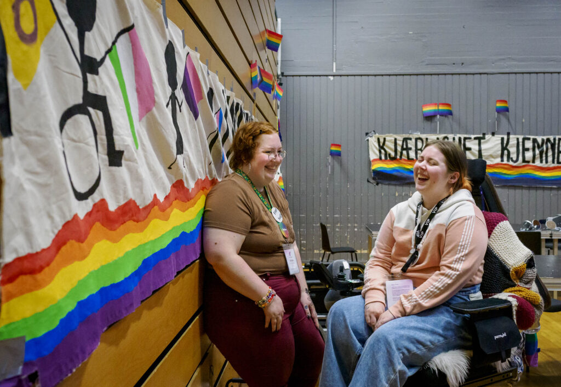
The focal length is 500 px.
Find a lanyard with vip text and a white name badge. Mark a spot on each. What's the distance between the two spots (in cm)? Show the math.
Lanyard with vip text: at (421, 232), depth ≈ 194.6 cm
White name badge: at (290, 258), depth ≈ 186.7 cm
Difference in the image plane ≈ 51.5 cm
Depth difference = 194.6 − 186.7 = 7.9 cm
Distance = √(difference in the image plane² + depth difference²) = √(51.5² + 7.9²) = 52.1 cm
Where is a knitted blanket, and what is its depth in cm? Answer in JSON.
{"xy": [511, 272], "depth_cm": 192.3}
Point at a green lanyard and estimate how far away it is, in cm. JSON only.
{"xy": [264, 202], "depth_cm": 187.4}
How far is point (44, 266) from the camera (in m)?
0.927
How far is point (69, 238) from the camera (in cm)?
98.6
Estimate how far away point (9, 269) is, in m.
0.870
